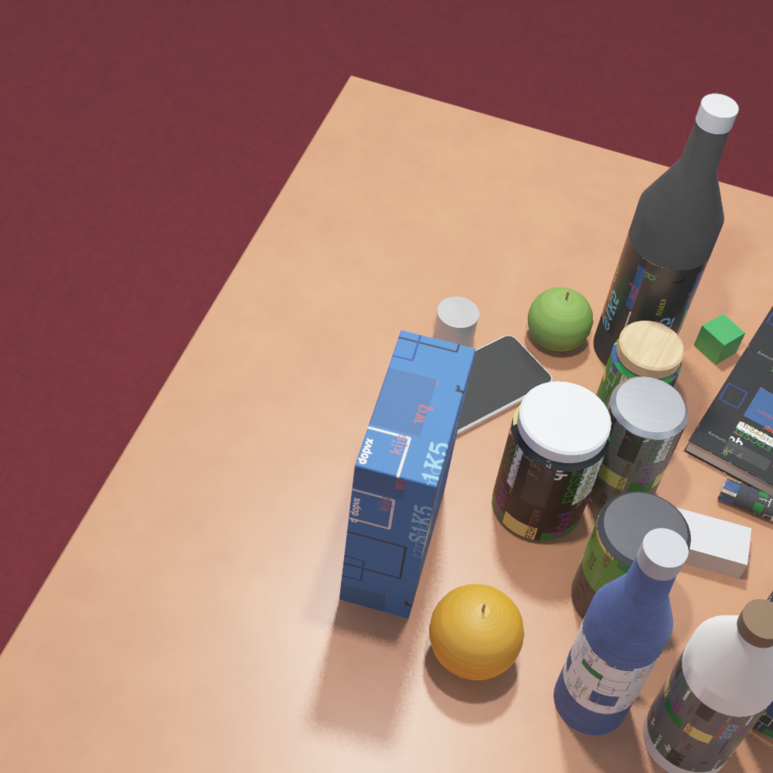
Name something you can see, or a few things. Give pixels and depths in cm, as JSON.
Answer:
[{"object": "cube", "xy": [719, 338], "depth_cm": 121.9}, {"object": "block", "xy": [717, 544], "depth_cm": 107.6}]

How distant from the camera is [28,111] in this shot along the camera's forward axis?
2567mm

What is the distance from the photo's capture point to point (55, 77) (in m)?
2.642

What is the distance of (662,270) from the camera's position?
1105 mm

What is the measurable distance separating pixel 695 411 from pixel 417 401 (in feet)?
1.259

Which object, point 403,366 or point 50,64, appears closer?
point 403,366

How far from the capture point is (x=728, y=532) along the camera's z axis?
108.5cm

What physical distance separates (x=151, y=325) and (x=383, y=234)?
1.013 m

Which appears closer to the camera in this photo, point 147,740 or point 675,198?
point 147,740

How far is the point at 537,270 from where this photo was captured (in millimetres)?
1300

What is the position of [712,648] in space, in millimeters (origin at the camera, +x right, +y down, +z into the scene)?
(225, 182, 866)

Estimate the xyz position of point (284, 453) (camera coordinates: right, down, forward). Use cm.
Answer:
(-9.1, 6.0, 112.6)

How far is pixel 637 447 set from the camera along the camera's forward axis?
40.72 inches

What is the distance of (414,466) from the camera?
2.924 ft

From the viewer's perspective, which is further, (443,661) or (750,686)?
(443,661)

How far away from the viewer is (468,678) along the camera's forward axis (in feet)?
3.204

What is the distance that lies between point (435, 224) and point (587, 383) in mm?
252

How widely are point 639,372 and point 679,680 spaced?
301 mm
